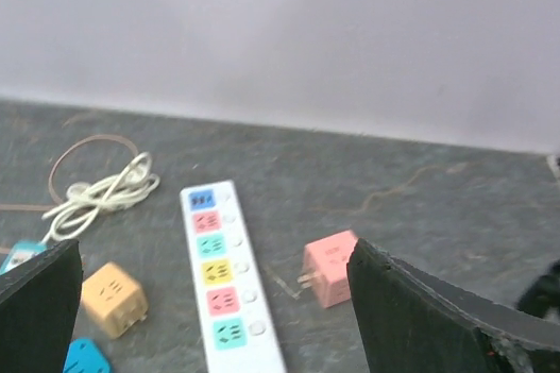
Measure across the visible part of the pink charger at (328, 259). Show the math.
Physical span: about 8.7 cm
Edge pixels: (323, 307), (332, 234)
Span in pixels = sqrt((332 - 323)^2 + (307 - 234)^2) = 74 px
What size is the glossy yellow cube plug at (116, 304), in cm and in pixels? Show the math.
Physical span: about 7.5 cm
Edge pixels: (93, 273), (132, 324)
Span in pixels = sqrt((132 - 93)^2 + (324 - 273)^2) = 64 px
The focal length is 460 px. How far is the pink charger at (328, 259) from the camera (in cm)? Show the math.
Depth = focal length * physical span / span in pixels = 460 * 8.7 / 74 = 54.1 cm
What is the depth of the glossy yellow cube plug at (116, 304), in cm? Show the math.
Depth = focal length * physical span / span in pixels = 460 * 7.5 / 64 = 53.9 cm
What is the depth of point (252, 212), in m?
0.666
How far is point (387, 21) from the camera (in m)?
0.652
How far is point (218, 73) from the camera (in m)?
0.786
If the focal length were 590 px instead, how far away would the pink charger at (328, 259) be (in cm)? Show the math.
Depth = focal length * physical span / span in pixels = 590 * 8.7 / 74 = 69.4 cm
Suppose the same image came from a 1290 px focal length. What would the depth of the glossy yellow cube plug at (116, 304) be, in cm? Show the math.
Depth = focal length * physical span / span in pixels = 1290 * 7.5 / 64 = 151.2 cm
